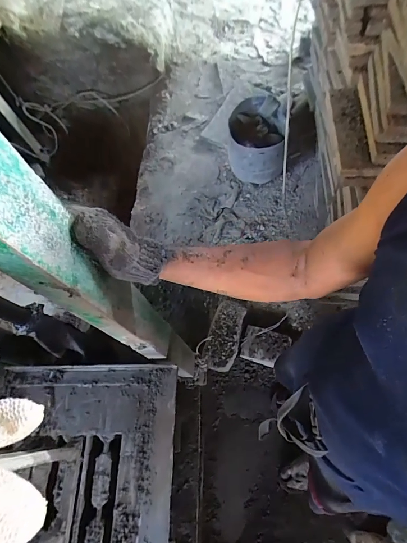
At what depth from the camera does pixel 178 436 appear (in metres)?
0.930

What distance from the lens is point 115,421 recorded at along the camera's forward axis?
699 millimetres

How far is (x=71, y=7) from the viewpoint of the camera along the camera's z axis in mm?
1898

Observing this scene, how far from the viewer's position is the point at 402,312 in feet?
0.770

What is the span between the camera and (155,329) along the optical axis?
631 mm

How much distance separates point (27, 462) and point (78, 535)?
1.077 ft

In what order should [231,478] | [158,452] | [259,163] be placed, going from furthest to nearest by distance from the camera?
1. [259,163]
2. [231,478]
3. [158,452]

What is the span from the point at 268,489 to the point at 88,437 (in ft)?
2.654

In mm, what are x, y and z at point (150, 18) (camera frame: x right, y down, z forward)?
(-270, -1347, 1810)

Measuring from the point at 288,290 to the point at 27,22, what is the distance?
2126mm

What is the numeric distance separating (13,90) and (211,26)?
1183 millimetres

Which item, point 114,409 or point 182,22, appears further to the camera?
point 182,22

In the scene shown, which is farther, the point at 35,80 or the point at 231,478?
the point at 35,80

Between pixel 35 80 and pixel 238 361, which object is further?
pixel 35 80

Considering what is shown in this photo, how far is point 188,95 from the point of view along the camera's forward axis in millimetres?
1805

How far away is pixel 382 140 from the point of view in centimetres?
69.3

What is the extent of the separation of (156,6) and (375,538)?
7.745ft

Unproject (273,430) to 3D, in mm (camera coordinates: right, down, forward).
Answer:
(276, 623, 1186)

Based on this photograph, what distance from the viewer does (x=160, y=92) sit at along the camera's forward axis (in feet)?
6.309

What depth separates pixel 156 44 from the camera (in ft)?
5.893

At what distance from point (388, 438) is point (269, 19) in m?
2.389

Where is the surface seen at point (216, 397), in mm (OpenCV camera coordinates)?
(59, 516, 1273)

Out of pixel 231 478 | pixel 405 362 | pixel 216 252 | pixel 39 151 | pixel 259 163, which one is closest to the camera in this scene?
pixel 405 362
